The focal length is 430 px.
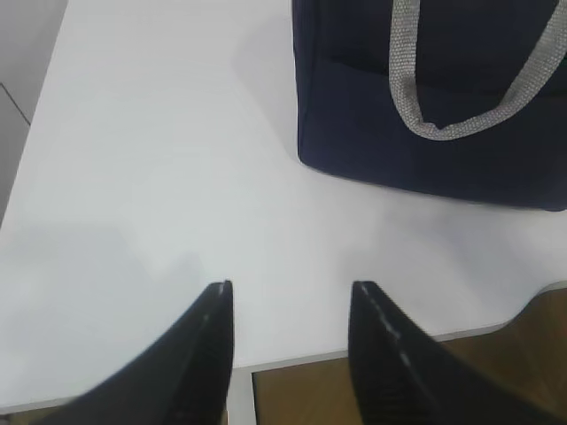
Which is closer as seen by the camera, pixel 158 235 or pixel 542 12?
pixel 542 12

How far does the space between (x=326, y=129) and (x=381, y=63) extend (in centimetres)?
5.4

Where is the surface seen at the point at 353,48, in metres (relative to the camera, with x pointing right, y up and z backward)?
(0.035, 0.079, -0.225)

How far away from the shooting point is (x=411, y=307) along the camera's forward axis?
24.5cm

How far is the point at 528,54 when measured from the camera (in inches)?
8.24

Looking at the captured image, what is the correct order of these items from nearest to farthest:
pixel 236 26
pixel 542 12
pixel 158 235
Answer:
pixel 542 12
pixel 158 235
pixel 236 26

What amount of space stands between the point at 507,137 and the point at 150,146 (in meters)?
0.235

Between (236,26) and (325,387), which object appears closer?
(325,387)

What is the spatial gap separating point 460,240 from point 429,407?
0.745ft

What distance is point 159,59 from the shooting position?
0.387 meters

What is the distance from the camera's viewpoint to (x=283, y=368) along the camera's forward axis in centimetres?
22.6

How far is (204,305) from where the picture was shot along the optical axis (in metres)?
0.100

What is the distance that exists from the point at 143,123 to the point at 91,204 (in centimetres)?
8.1

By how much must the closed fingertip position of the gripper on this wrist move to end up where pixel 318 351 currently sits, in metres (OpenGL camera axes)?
(0.015, -0.047, -0.109)

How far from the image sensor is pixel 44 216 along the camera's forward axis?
0.280 metres

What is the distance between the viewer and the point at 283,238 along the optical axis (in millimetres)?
272

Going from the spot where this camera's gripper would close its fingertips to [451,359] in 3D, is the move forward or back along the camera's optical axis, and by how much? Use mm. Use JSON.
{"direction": "back", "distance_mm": 40}

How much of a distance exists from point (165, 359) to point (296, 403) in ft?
0.515

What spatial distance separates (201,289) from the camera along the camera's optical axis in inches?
9.84

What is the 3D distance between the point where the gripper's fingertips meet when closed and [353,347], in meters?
0.018

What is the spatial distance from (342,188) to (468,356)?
0.416 feet

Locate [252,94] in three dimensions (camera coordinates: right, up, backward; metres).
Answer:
(-0.027, 0.088, -0.360)

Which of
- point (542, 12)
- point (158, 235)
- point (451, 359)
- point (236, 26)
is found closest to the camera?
point (451, 359)

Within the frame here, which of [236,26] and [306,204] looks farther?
[236,26]

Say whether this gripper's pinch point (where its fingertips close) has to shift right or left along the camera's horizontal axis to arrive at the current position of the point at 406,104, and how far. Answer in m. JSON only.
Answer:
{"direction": "right", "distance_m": 0.060}

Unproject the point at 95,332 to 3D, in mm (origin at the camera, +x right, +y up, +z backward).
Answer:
(-102, -70, -234)

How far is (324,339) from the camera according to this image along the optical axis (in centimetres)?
23.3
